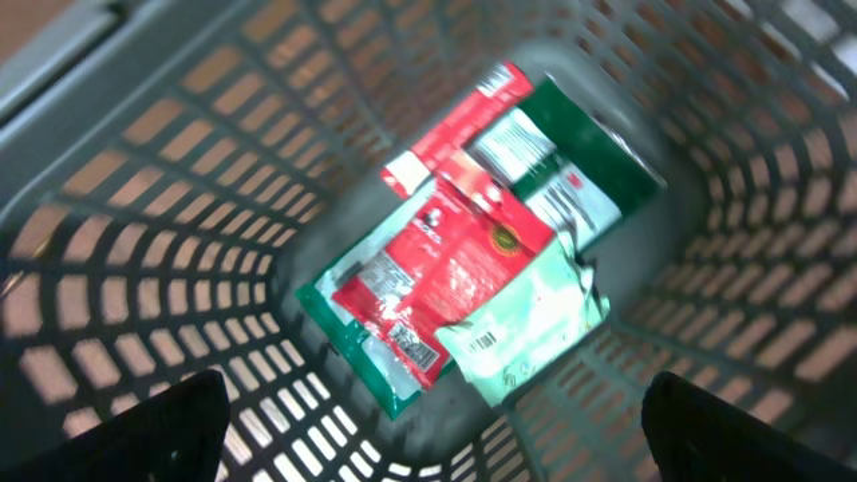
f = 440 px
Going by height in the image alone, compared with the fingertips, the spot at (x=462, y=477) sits lower.
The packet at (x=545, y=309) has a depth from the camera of 34.1 centimeters.
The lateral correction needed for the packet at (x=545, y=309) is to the right.
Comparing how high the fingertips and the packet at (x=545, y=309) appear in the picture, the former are lower.
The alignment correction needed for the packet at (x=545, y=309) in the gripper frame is 8.9 centimeters right and 12.6 centimeters down.
